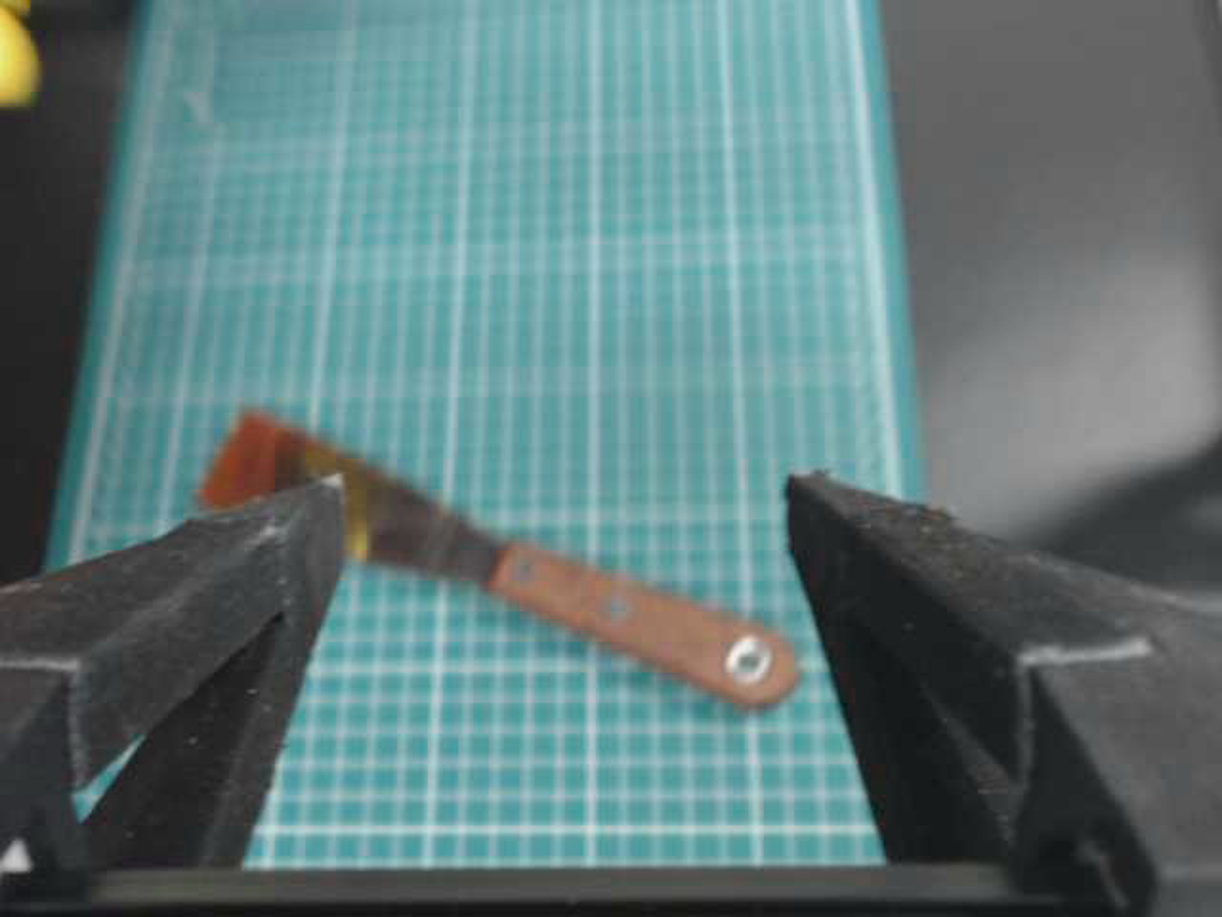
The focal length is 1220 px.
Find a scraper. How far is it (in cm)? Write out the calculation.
Position in the image: (575, 583)
Opposite edges: (217, 453), (799, 669)
Size in the image = √((799 − 217)² + (669 − 453)²) = 621 px
Real size ≈ 21.7 cm
Distance = focal length × real size / size in the image = 1220 × 21.7 / 621 = 42.6 cm
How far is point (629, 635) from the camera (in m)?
0.39
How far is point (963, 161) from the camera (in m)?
0.46
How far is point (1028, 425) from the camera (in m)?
0.41
